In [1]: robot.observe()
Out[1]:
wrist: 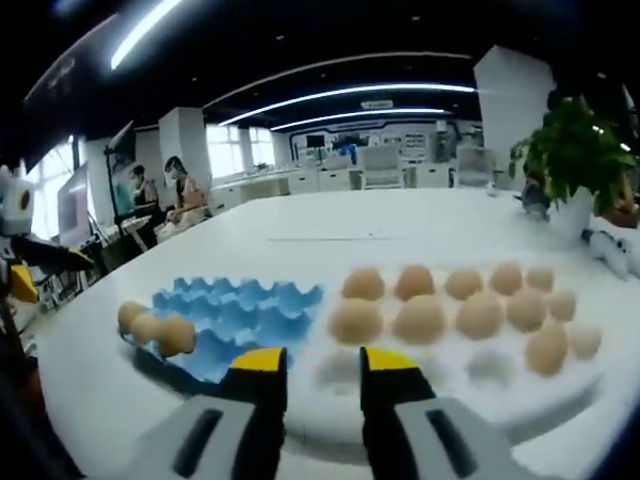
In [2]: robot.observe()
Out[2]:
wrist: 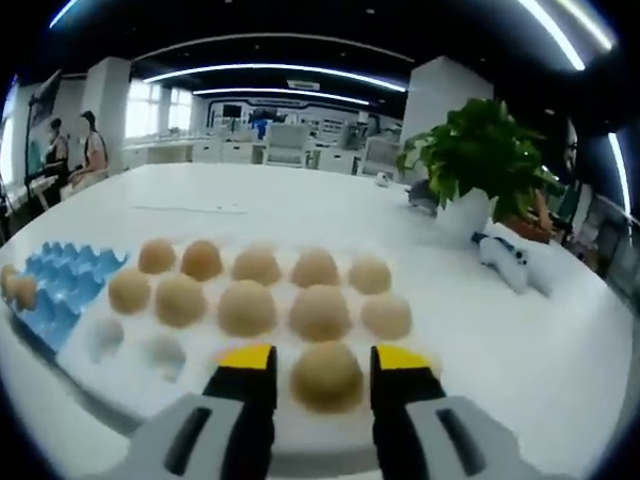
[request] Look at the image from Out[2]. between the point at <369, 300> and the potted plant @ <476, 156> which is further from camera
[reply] potted plant @ <476, 156>
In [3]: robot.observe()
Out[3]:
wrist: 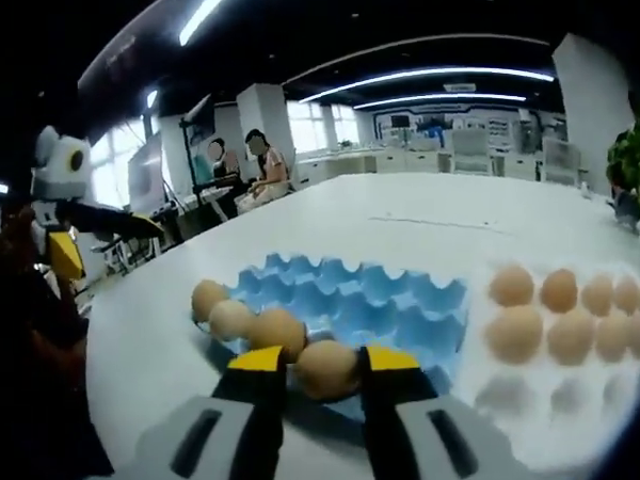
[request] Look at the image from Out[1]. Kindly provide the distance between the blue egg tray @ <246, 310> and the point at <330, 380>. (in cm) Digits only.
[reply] 12.2
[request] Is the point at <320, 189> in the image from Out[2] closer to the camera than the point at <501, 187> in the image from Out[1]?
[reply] yes
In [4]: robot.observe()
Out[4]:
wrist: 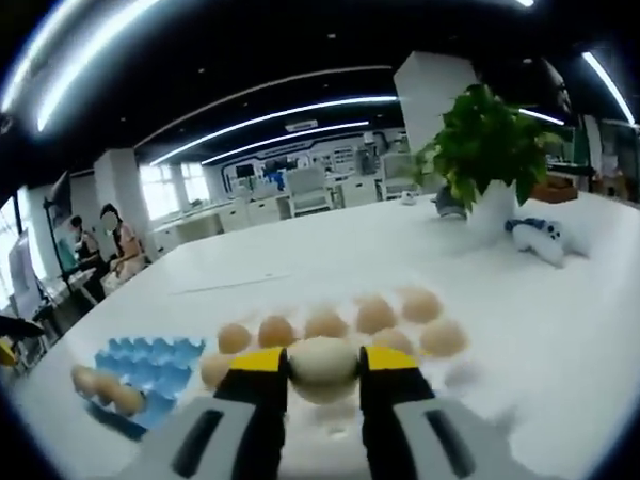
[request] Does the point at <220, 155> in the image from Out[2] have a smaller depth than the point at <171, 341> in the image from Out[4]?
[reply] no
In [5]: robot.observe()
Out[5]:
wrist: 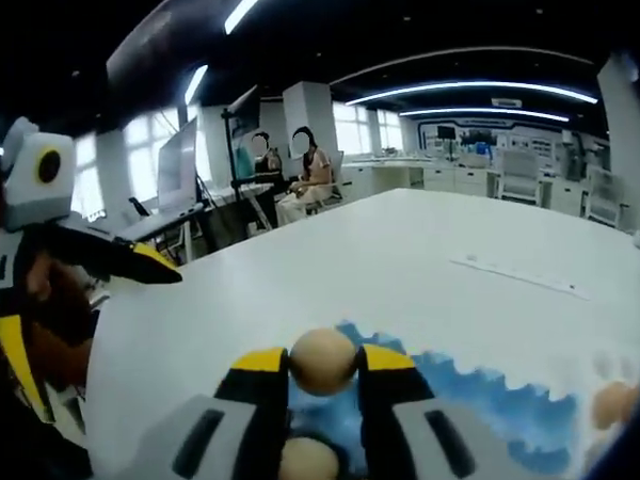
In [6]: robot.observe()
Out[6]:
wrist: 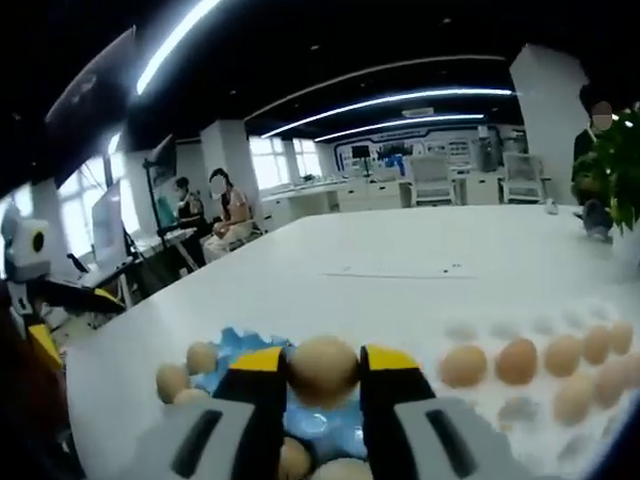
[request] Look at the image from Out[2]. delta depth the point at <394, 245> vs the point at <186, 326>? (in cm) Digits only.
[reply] 23.3
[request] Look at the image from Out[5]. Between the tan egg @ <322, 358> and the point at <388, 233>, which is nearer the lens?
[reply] tan egg @ <322, 358>
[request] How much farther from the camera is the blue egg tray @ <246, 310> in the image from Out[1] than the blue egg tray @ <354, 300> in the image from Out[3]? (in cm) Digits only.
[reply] 3.7
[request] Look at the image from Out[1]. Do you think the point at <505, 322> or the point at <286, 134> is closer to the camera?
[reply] point at <505, 322>
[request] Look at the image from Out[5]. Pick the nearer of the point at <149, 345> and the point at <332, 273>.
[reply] point at <149, 345>
